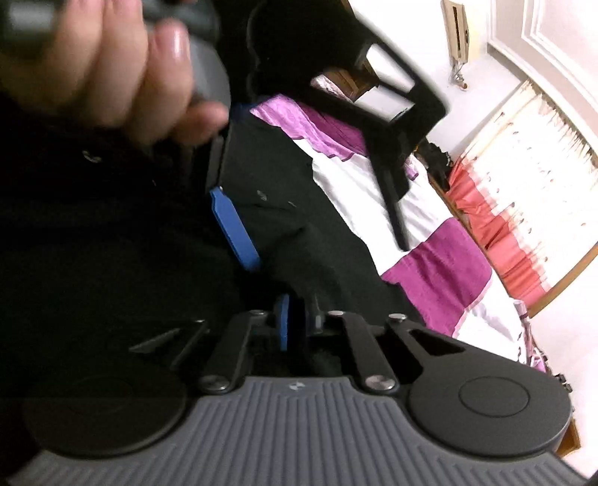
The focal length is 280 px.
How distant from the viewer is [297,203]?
1.132 feet

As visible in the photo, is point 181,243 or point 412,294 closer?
point 181,243

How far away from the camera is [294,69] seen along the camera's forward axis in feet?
0.385

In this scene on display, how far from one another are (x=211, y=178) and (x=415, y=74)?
0.403ft

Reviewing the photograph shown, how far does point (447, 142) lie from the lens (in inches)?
102.22

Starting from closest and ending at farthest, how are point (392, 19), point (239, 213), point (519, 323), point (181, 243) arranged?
1. point (181, 243)
2. point (239, 213)
3. point (519, 323)
4. point (392, 19)

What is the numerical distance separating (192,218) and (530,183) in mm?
3093

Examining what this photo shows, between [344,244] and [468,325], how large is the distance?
0.385m

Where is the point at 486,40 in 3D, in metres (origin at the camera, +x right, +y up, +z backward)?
(2.142, 2.240, -2.051)

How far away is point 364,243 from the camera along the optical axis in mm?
417

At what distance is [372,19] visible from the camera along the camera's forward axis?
147.0 centimetres

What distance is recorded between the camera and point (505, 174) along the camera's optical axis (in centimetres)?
221.9

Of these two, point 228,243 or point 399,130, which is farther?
point 228,243

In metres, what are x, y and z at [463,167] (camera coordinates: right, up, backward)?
(1.649, 0.693, -2.397)

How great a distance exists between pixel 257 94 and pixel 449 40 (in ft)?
9.670

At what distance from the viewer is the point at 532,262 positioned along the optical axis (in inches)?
77.80

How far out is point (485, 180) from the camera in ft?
7.684

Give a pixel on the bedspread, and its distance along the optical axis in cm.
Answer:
[441,269], 56.0 cm
